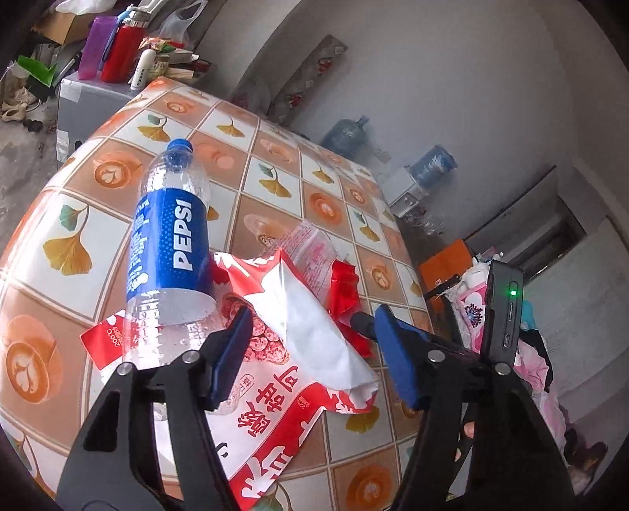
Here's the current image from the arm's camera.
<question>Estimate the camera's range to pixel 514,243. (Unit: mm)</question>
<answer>The camera sees pixel 514,243 at a depth of 2969 millimeters.</answer>
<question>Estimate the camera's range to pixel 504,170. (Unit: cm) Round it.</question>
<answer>The camera is separated from pixel 504,170 by 194 centimeters.</answer>
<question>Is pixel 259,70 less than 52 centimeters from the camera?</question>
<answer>No.</answer>
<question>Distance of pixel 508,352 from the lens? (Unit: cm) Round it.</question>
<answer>Measured from the camera, pixel 508,352 is 12 centimeters away.</answer>
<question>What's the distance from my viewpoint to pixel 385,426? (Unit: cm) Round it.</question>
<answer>The camera is separated from pixel 385,426 by 21 centimeters.</answer>
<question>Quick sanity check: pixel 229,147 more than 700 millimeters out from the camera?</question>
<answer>No.</answer>
